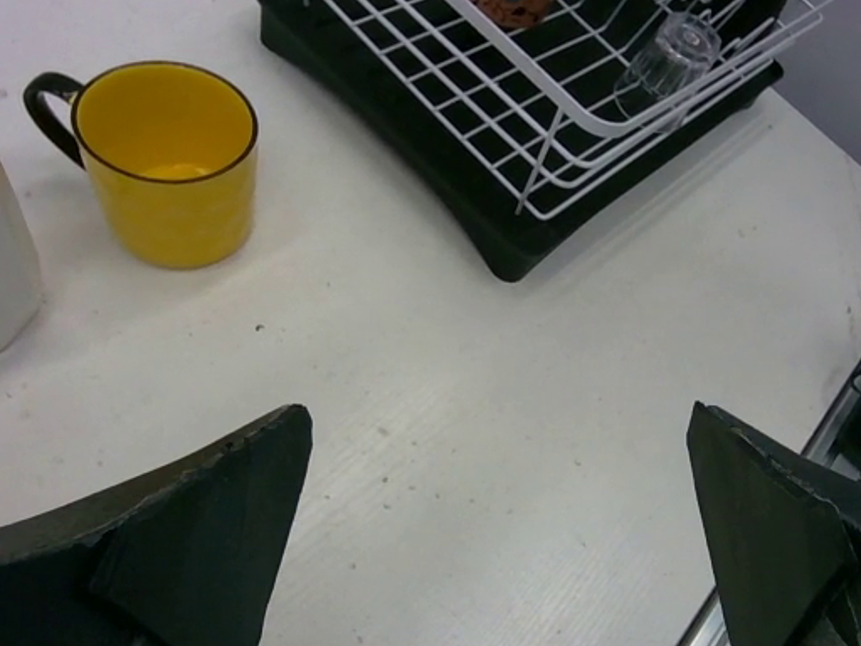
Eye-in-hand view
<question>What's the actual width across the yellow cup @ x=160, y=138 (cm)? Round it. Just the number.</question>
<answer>9</answer>
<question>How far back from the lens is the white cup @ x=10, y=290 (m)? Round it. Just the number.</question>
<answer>0.31</answer>
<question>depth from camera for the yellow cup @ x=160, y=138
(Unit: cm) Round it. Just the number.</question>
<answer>39</answer>
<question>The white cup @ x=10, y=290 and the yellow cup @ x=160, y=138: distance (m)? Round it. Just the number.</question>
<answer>0.13</answer>
